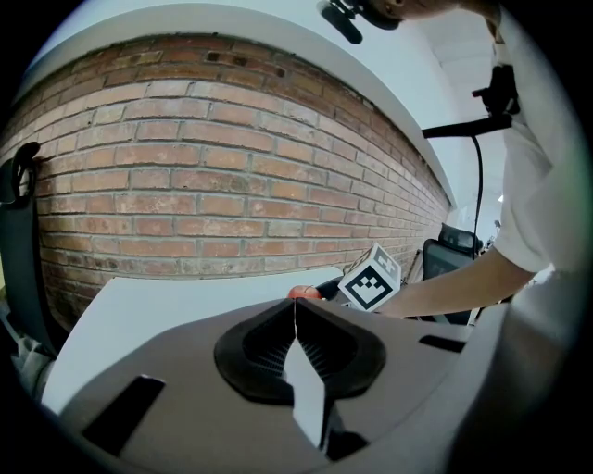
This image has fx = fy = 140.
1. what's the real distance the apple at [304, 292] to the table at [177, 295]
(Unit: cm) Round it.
Measured point to point, the apple at [304, 292] and the table at [177, 295] are 32 centimetres apart.
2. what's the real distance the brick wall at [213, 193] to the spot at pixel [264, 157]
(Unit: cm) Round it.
Measured point to point, the brick wall at [213, 193] and the spot at pixel [264, 157] are 16 centimetres apart.
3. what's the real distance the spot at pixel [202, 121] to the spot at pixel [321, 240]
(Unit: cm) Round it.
Measured point to point, the spot at pixel [202, 121] and the spot at pixel [321, 240] are 51 centimetres apart.
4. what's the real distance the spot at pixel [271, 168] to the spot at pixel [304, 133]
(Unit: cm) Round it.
Measured point to point, the spot at pixel [271, 168] and the spot at pixel [304, 133] are 15 centimetres apart.
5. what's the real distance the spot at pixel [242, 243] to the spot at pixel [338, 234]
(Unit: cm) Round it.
Measured point to point, the spot at pixel [242, 243] and the spot at pixel [338, 234] are 36 centimetres apart.
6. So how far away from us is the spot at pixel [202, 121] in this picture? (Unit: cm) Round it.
Along the camera's viewing axis, the spot at pixel [202, 121] is 24 centimetres out.
